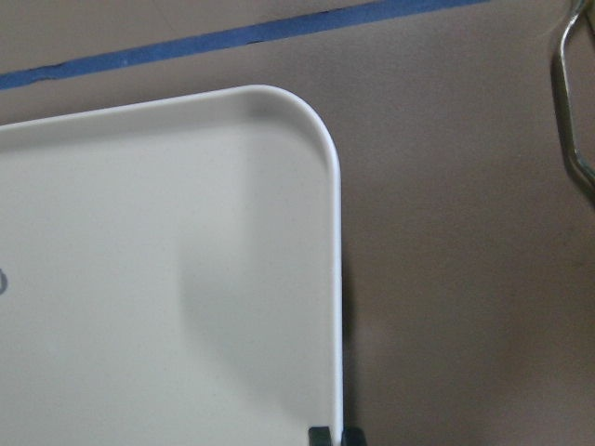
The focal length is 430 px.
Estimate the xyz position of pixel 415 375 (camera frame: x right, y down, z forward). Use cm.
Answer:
(6.0, 8.0, 22.3)

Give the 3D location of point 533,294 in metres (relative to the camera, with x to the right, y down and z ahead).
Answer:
(0.116, 0.036, 0.212)

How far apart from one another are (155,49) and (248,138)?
0.287 ft

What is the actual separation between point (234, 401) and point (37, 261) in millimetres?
134

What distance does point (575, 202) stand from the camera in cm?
20.8

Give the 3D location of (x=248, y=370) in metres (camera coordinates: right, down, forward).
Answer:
(-0.024, 0.070, 0.203)

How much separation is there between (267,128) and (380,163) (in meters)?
0.06

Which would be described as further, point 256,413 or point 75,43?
point 75,43

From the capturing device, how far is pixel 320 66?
0.755 feet

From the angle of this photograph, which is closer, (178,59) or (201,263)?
(201,263)

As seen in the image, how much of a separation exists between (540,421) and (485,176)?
0.408 feet

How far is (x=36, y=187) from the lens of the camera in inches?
9.55

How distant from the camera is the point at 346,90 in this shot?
0.23m

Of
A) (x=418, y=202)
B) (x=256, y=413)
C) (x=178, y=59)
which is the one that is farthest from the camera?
(x=178, y=59)

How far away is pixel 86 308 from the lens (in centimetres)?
22.7

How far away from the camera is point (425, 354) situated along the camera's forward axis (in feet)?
0.73

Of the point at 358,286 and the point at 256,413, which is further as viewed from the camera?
the point at 358,286

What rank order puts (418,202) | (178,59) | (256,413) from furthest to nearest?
1. (178,59)
2. (418,202)
3. (256,413)

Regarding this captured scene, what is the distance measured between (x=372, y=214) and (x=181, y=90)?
0.420 ft

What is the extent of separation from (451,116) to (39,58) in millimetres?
244

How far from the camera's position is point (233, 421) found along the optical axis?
0.20 metres

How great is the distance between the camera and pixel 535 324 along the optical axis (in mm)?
212

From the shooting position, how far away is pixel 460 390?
218mm
